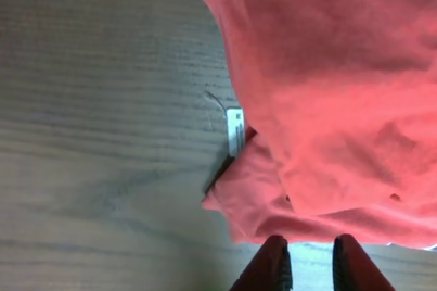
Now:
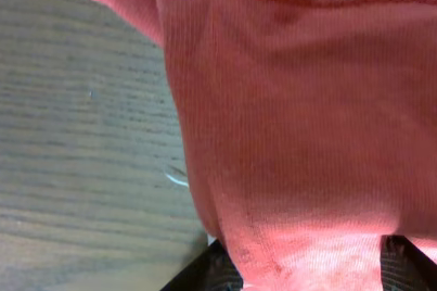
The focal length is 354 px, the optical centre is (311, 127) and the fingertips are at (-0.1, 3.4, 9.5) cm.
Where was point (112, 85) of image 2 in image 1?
[169, 33]
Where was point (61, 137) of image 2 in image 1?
[133, 73]
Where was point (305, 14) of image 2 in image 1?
out of view
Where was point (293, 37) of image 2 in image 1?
out of view
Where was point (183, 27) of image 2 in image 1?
out of view
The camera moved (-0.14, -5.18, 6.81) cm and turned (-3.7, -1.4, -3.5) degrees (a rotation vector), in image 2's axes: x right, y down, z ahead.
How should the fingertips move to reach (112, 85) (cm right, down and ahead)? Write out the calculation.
Match in image 1: (169, 33)
Lens distortion: small
Without the rotation = (169, 33) rotated by (3.7, 1.4, 3.5) degrees = (183, 1)
Shift in y = 1 - 85 = -84 px
Pixels from centre = 1 - 127 = -126 px
Depth = (focal length * move down - pixels from centre * move ahead) / shift = (354 * (-5.18) - (-126) * 6.81) / (-84) = (-1833.72 - (-858.06)) / (-84) = -975.66 / (-84) = 11.6 cm
Right of the camera = (x - centre x) * depth / focal length = (112 - 311) * 11.6 / 354 = -6.5 cm
Down from the camera = (y - centre y) * depth / focal length = (85 - 127) * 11.6 / 354 = -1.4 cm
From the fingertips = (right, down, depth) - fingertips = (-6.5, -1.4, 11.6) - (-0.1, 3.4, 9.5) = (-6.4, -4.8, 2.1) cm
If I closed now, would that point be between the fingertips? no
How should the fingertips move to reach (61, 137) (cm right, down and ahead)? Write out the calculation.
Match in image 1: (133, 73)
Lens distortion: small
Without the rotation = (133, 73) rotated by (3.7, 1.4, 3.5) degrees = (146, 40)
Shift in y = 40 - 137 = -97 px
Pixels from centre = 40 - 127 = -87 px
Depth = (focal length * move down - pixels from centre * move ahead) / shift = (354 * (-5.18) - (-87) * 6.81) / (-97) = (-1833.72 - (-592.47)) / (-97) = -1241.25 / (-97) = 12.8 cm
Right of the camera: about -9.2 cm
Down from the camera: about 0.4 cm
From the fingertips = (right, down, depth) - fingertips = (-9.2, 0.4, 12.8) - (-0.1, 3.4, 9.5) = (-9.1, -3.0, 3.3) cm
If I closed now, would that point be between the fingertips? no
